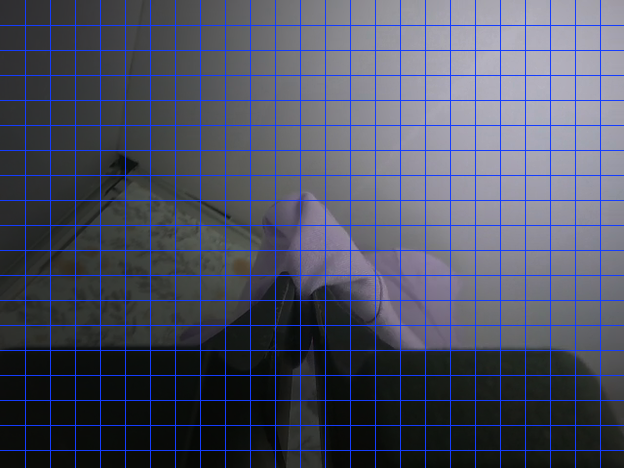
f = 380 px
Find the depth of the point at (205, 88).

54.5 centimeters.

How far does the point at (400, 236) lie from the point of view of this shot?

64.0 centimeters.

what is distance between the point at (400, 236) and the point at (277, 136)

25.9 centimeters.

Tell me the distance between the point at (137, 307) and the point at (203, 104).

31.1 centimeters.

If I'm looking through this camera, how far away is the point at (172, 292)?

58.4 centimeters.

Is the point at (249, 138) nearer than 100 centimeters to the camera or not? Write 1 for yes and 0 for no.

1

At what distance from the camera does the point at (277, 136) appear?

57.2 centimeters.

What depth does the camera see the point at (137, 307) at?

54.8 centimeters.

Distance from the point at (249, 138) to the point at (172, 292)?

26.4 centimeters.

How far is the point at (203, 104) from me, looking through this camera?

56.5 centimeters.

